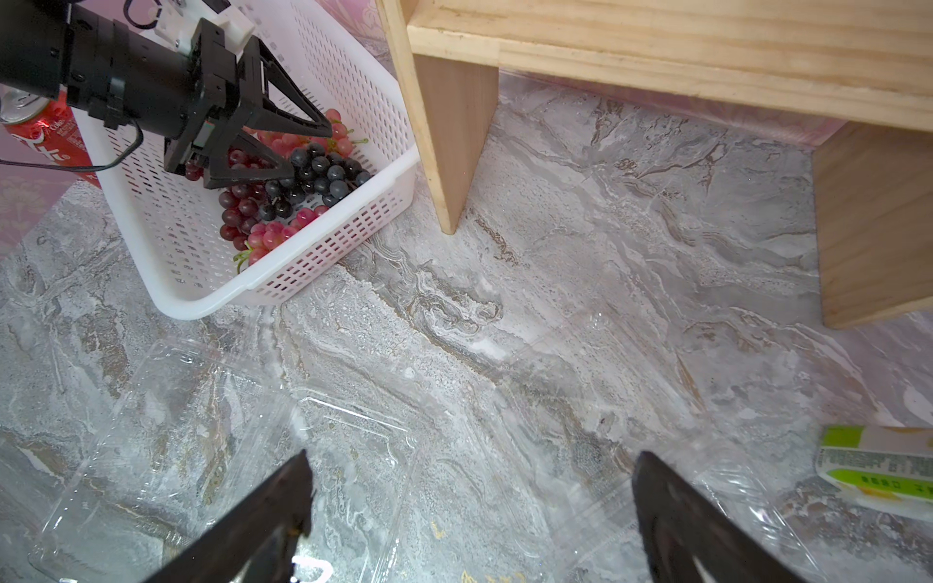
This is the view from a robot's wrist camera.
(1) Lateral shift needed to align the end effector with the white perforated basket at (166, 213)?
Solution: left 30.0 centimeters
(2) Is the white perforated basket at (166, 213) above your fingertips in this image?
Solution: yes
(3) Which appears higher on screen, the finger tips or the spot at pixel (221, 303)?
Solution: the spot at pixel (221, 303)
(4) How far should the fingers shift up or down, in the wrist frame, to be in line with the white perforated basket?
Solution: up 0.3 centimeters
